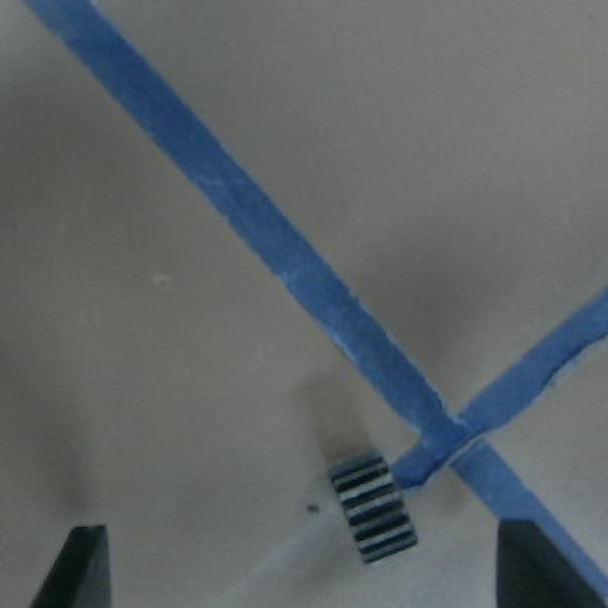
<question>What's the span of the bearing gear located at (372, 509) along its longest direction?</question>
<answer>0.023m, roughly.</answer>
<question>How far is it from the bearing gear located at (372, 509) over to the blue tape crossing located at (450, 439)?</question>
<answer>approx 0.024m</answer>
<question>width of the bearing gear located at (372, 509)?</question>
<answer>0.013m, roughly.</answer>
